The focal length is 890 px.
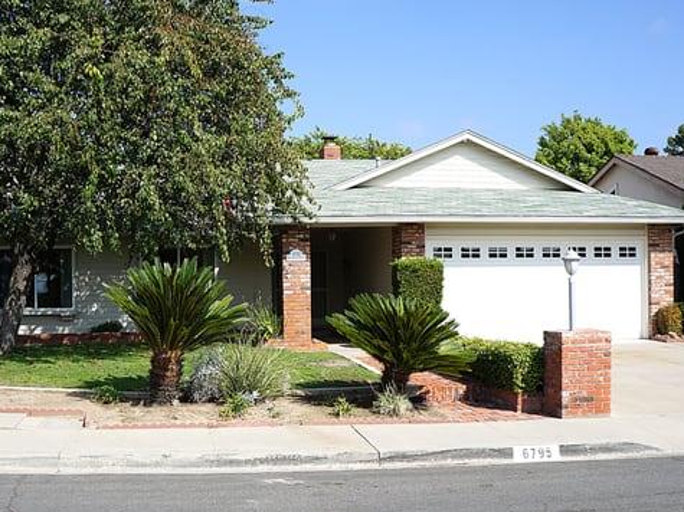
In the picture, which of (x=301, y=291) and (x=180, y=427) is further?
(x=301, y=291)

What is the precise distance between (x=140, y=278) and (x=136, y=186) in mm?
2691

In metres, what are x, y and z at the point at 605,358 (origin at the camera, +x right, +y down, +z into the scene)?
(3.42, 1.34, 11.38)

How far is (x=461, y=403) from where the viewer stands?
12.3 m

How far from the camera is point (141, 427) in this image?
1035cm

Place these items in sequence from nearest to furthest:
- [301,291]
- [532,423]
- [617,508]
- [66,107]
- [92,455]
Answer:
[617,508], [92,455], [532,423], [66,107], [301,291]

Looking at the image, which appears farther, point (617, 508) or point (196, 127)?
point (196, 127)

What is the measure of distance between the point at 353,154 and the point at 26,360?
3807cm

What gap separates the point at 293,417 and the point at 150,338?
2066mm

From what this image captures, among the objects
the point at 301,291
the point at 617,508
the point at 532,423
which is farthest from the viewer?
the point at 301,291

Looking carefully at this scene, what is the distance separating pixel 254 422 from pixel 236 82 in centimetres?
618

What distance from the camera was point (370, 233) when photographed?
2180cm

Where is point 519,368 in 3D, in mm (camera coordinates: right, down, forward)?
(2350, 1500, 11677)

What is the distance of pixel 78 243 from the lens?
14.3 m

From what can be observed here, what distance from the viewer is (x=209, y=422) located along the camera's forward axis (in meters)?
10.7

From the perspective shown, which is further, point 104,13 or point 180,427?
point 104,13

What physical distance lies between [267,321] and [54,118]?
6.62 meters

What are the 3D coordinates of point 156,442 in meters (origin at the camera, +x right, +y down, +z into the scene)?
(-1.99, 2.00, 9.58)

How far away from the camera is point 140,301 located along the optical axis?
448 inches

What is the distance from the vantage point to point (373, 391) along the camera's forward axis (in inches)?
476

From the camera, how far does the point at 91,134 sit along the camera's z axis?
43.6 ft

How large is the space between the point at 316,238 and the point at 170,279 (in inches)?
515

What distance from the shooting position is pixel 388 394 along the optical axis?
11.5 metres
